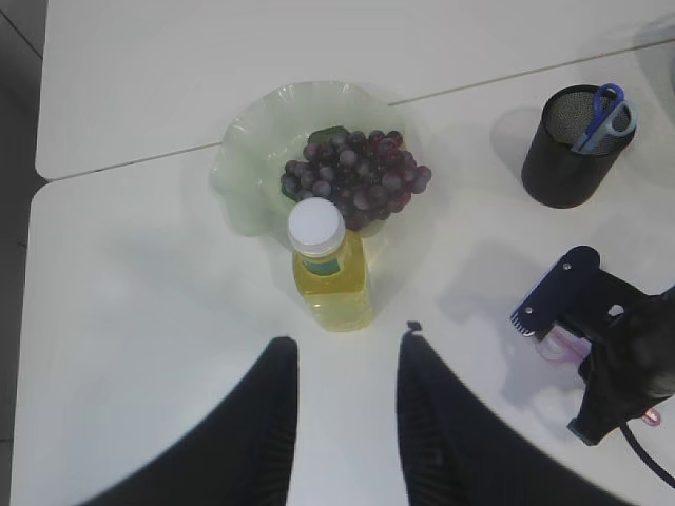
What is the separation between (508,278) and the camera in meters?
0.540

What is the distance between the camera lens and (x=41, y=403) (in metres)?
0.554

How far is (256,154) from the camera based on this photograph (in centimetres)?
61.9

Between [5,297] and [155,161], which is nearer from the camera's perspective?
[155,161]

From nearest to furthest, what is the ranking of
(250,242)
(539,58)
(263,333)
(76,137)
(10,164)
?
(263,333)
(250,242)
(539,58)
(76,137)
(10,164)

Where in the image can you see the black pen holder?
(575, 149)

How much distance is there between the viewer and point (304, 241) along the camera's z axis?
1.191 ft

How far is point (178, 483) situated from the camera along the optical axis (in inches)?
2.56

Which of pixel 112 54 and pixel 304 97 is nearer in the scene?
pixel 304 97

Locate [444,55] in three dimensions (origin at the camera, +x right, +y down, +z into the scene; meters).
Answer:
(0.137, -0.233, 0.671)

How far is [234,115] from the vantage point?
0.678 meters

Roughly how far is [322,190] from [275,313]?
0.142m

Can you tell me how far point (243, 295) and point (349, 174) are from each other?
178 mm

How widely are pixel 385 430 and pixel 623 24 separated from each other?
56.9 cm

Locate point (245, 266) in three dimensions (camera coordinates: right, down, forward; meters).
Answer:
(-0.105, 0.034, 0.586)

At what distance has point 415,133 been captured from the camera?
629mm

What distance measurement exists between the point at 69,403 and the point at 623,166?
64.9 cm

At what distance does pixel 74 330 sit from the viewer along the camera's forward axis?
22.95 inches
